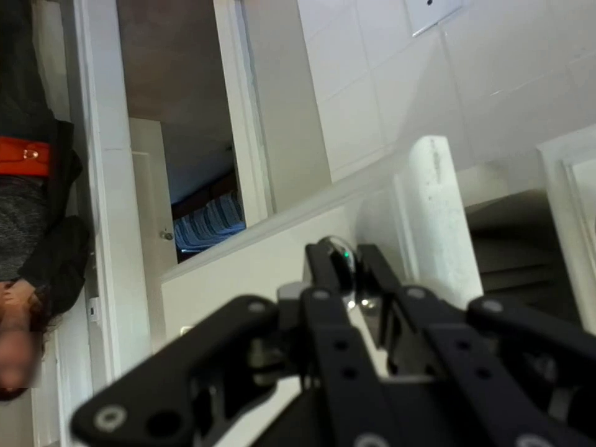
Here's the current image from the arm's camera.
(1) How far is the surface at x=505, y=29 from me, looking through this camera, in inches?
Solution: 20.9
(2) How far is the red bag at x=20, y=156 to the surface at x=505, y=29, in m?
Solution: 1.484
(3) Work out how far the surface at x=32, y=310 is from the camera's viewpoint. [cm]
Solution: 151.0
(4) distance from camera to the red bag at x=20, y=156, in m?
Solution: 1.458
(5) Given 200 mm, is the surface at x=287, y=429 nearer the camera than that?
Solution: Yes.
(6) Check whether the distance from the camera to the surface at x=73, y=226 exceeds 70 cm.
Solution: Yes.
